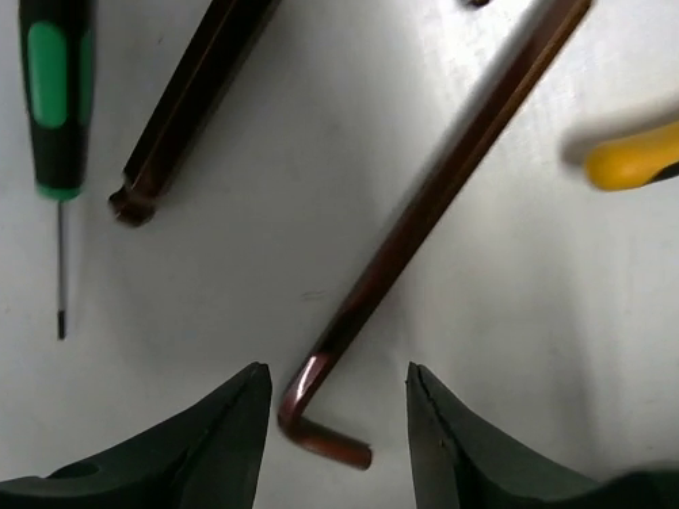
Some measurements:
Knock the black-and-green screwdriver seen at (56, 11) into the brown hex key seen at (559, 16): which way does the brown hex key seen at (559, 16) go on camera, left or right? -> right
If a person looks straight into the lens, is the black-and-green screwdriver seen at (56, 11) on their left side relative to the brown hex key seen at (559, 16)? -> no
